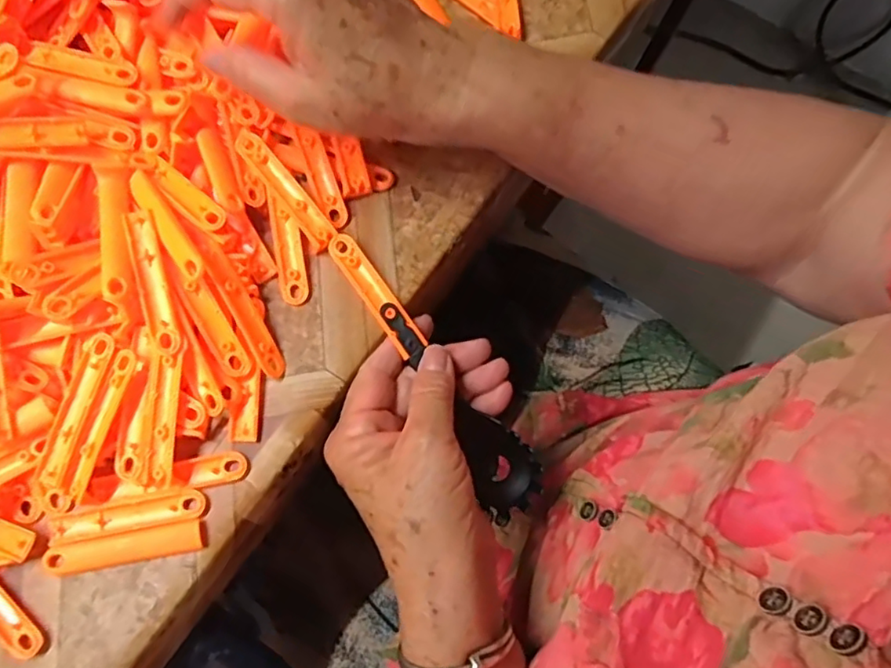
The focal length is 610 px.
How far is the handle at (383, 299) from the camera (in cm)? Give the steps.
Edge pixels: (332, 236), (421, 358)
True span: about 8.1 cm
Span in pixels = sqrt((421 - 332)^2 + (358 - 236)^2) = 151 px
Depth = focal length * true span / span in pixels = 610 * 8.1 / 151 = 32.7 cm
